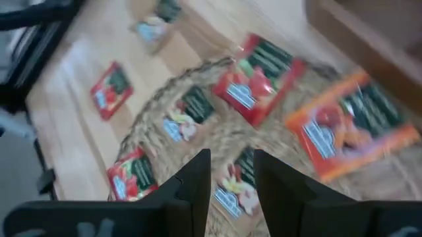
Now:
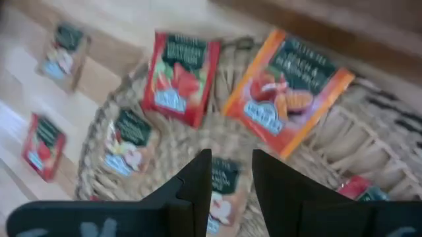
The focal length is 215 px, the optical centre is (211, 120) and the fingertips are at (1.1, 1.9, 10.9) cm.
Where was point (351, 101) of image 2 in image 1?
[409, 157]
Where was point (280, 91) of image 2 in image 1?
[344, 123]
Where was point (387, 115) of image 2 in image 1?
out of view
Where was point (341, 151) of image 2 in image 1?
[377, 195]
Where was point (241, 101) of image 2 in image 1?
[304, 119]
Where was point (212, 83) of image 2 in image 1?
[284, 94]
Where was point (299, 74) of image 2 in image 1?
[368, 117]
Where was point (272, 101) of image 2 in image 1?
[333, 129]
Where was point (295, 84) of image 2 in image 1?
[360, 123]
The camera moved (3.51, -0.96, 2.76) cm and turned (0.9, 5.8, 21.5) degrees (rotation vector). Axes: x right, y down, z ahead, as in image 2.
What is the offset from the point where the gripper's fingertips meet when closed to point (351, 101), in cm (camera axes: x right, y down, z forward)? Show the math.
Match in image 1: (409, 157)
Lens distortion: small
Corrected for the turn = (409, 157) rotated by (-0.9, -5.8, -21.5) degrees = (373, 92)
Shift in x = 373 − 351 = 22 px
Pixels from centre = 373 − 211 = 162 px
Depth = (focal length × move right − pixels from centre × move ahead) / shift = (215 × 3.51 − 162 × 2.76) / 22 = (754.65 − 447.12) / 22 = 307.53 / 22 = 14.0 cm
Right of the camera ≈ 9.3 cm
Down from the camera ≈ -1.3 cm
From the fingertips = (right, down, depth) − fingertips = (9.3, -1.3, 14.0) − (1.1, 1.9, 10.9) = (8.2, -3.2, 3.1) cm
Is that point where the fingertips would close? no
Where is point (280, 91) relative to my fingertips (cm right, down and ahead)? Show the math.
Match in image 1: (344, 123)
Lens distortion: small
Corrected for the turn = (344, 123) rotated by (-0.9, -5.8, -21.5) degrees = (309, 84)
Shift in x = 309 − 280 = 29 px
Pixels from centre = 309 − 211 = 98 px
Depth = (focal length × move right − pixels from centre × move ahead) / shift = (215 × 3.51 − 98 × 2.76) / 29 = (754.65 − 270.48) / 29 = 484.17 / 29 = 16.7 cm
Right of the camera = (x − centre x) × depth / focal length = (280 − 211) × 16.7 / 215 = 5.4 cm
Down from the camera = (y − centre y) × depth / focal length = (91 − 120) × 16.7 / 215 = -2.3 cm
From the fingertips = (right, down, depth) − fingertips = (5.4, -2.3, 16.7) − (1.1, 1.9, 10.9) = (4.3, -4.2, 5.8) cm
Is that point where the fingertips would close? no
